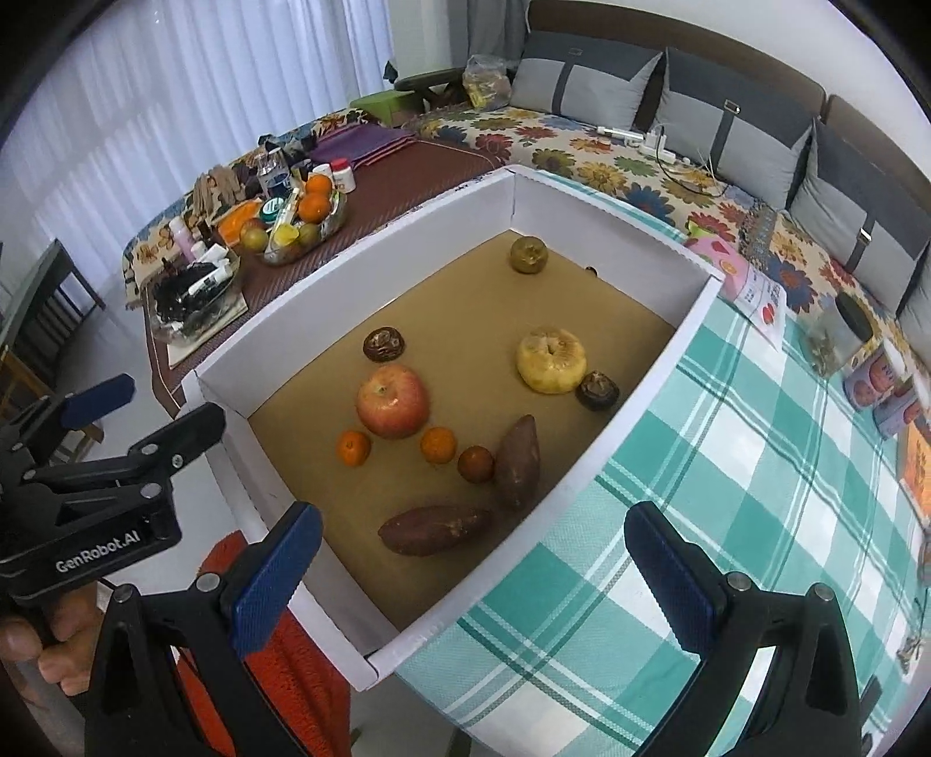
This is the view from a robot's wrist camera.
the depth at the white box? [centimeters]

37.1 centimetres

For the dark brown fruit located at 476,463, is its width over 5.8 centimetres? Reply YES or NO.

NO

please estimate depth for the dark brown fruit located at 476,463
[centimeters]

29.4 centimetres

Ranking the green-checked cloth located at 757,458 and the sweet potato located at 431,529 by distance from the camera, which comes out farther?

the green-checked cloth

